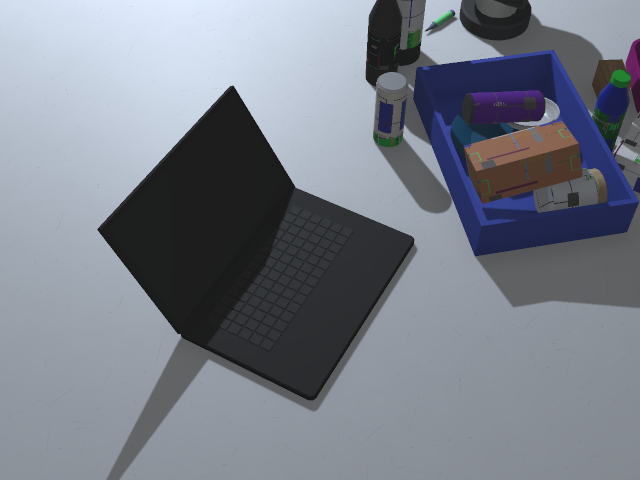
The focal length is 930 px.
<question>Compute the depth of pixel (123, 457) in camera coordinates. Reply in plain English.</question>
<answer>I'd estimate 1.26 m.</answer>
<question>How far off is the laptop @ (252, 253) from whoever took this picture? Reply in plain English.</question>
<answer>Maybe 1.47 m.</answer>
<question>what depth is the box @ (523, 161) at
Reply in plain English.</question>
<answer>Approximately 1.44 m.</answer>
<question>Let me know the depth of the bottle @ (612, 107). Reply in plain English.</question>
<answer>Estimated at 1.54 m.</answer>
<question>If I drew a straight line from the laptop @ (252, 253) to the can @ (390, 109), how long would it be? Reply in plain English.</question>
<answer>0.34 m</answer>
